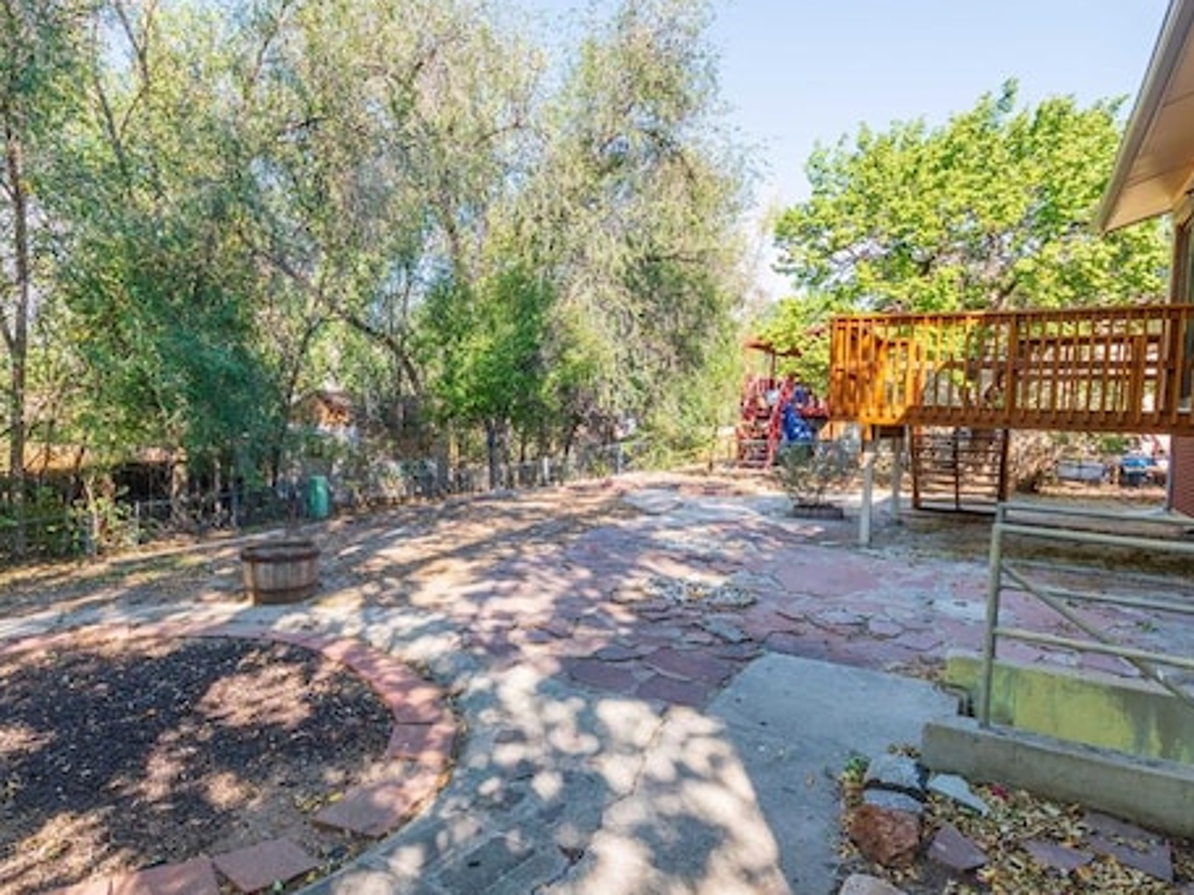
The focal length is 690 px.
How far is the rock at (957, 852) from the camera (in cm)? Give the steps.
Opposite edges: (935, 830), (983, 865)
Physical size ≈ 20.2 cm
Apparent size = sqrt((983 - 935)^2 + (865 - 830)^2) = 59 px
Depth = focal length * physical size / apparent size = 690 * 20.2 / 59 = 236.2 cm
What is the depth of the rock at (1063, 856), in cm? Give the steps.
Opposite edges: (1023, 844), (1090, 862)
Physical size ≈ 23.3 cm
Apparent size = sqrt((1090 - 1023)^2 + (862 - 844)^2) = 69 px
Depth = focal length * physical size / apparent size = 690 * 23.3 / 69 = 233.0 cm
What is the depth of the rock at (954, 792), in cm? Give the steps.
Opposite edges: (927, 780), (990, 810)
Physical size ≈ 26.7 cm
Apparent size = sqrt((990 - 927)^2 + (810 - 780)^2) = 70 px
Depth = focal length * physical size / apparent size = 690 * 26.7 / 70 = 263.2 cm
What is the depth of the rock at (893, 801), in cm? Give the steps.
Opposite edges: (861, 793), (924, 807)
Physical size ≈ 23.8 cm
Apparent size = sqrt((924 - 861)^2 + (807 - 793)^2) = 65 px
Depth = focal length * physical size / apparent size = 690 * 23.8 / 65 = 252.6 cm
